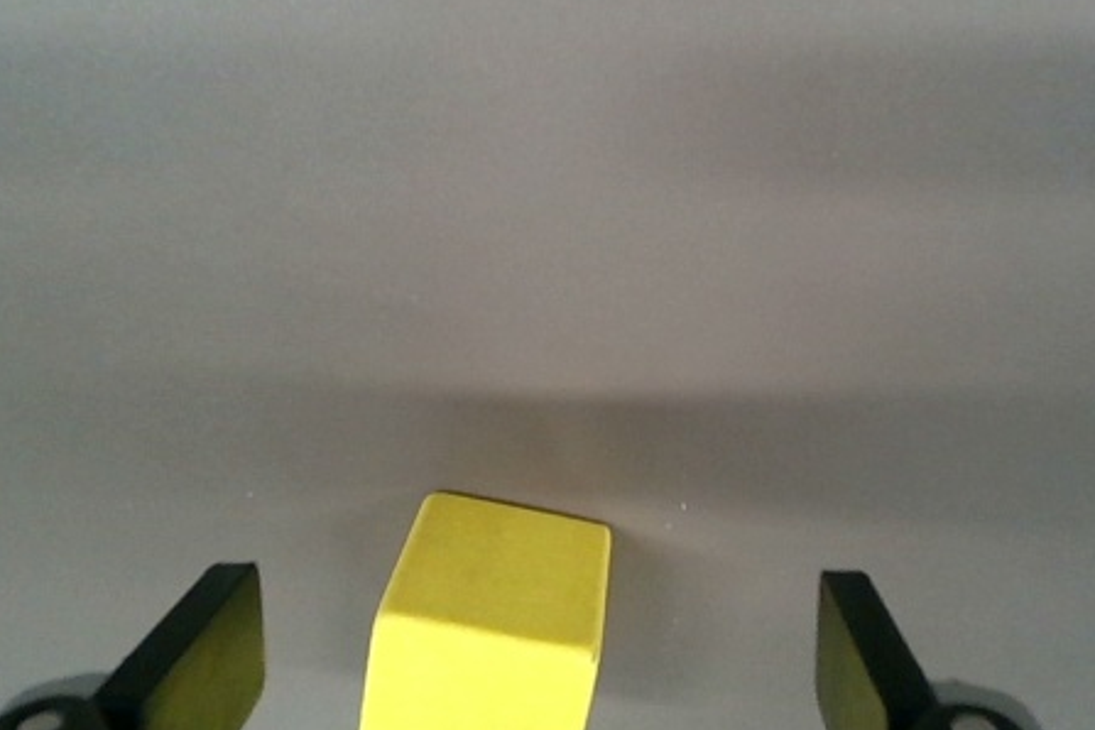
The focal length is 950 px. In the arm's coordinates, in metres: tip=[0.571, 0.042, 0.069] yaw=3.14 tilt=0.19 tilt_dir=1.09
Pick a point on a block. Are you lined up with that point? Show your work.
Block: pixel (488, 687)
Spot straight below the gripper: (592, 401)
Offset right in the image ≈ -0.019 m
Offset up in the image ≈ -0.046 m
Image right, in the arm's axes = (cos(yaw), sin(yaw)) = (cos(3.14), sin(3.14)) = (-1.000, 0.002)
Image up, in the arm's axes = (-sin(yaw), cos(yaw)) = (-0.002, -1.000)
Move = offset right × image right + offset up × image up = -0.019 × (-1.000, 0.002) + (-0.046) × (-0.002, -1.000) = (0.019, 0.046) m
Target = tip + move = (0.571, 0.042) + (0.019, 0.046) = (0.590, 0.088) m
Distance to move = √(0.019² + 0.046²) = 0.050 m
Lined up (within 0.02 m)? 0.050 ≥ 0.02, so no
